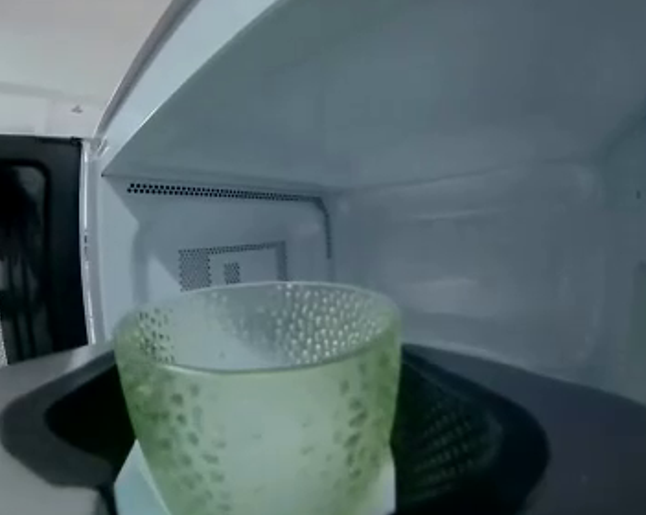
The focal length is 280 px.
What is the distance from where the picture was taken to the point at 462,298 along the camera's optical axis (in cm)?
28.4

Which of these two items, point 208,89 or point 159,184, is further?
point 159,184

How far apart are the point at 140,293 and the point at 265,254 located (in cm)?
14.5

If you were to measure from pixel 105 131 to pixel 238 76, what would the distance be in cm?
13.1

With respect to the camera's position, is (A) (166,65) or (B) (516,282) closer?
(A) (166,65)

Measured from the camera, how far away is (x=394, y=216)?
1.040 feet

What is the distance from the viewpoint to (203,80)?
6.1 cm

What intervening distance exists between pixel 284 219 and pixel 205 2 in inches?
10.15

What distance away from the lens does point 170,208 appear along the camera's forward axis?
190 millimetres

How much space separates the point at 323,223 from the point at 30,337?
0.317 meters

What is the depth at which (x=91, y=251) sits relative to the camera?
0.143 m

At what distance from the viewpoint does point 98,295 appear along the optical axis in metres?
0.147

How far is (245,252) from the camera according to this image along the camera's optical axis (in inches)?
10.93

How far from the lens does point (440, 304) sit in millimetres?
300

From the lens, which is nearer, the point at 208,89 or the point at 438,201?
the point at 208,89

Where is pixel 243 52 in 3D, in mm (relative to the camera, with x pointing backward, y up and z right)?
(-52, 49, -17)

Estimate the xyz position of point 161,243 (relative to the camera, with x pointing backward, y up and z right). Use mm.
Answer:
(-191, 8, -125)

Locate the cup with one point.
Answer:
(262, 425)
